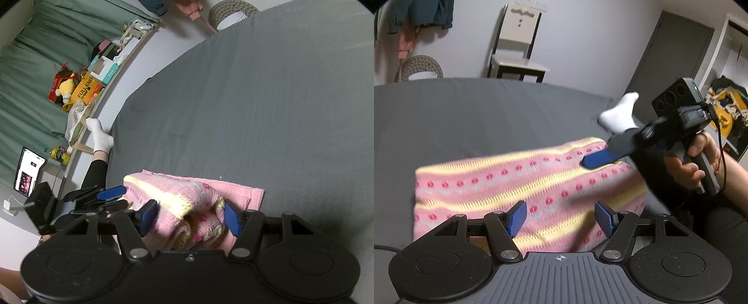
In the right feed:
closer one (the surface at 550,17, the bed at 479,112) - The bed at 479,112.
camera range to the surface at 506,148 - 28.2 cm.
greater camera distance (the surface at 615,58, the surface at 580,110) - The surface at 615,58.
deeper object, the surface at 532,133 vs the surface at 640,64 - The surface at 640,64.
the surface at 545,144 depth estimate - 33.1 cm.
